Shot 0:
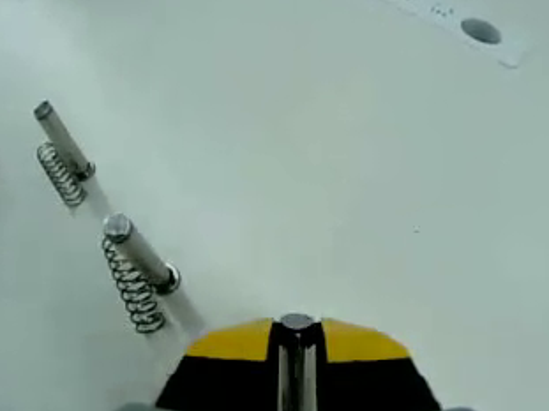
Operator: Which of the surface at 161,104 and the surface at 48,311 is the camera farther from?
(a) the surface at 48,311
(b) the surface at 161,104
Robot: (b)
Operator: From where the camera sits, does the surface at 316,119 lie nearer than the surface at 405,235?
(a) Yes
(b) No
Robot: (b)
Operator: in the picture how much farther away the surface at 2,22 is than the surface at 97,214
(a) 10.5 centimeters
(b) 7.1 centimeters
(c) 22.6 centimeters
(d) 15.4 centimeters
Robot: (d)
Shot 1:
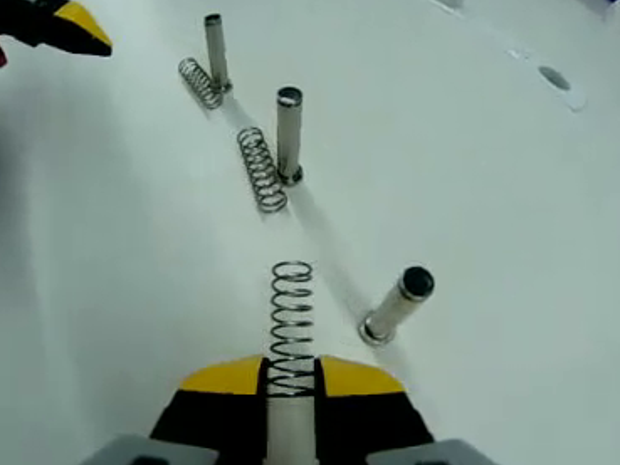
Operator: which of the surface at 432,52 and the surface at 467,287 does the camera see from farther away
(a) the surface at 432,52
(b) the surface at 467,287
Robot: (a)
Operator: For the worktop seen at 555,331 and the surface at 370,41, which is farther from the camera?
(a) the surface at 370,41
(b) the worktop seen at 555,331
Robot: (a)
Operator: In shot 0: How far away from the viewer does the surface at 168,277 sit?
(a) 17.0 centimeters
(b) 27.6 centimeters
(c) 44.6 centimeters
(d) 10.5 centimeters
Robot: (a)
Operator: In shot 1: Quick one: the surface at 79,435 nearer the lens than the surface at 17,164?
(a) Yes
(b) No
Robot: (a)
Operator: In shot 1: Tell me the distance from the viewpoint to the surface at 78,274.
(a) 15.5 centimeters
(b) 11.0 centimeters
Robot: (a)
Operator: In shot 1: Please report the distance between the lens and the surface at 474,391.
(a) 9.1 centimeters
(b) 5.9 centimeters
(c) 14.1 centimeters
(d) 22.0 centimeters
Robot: (c)
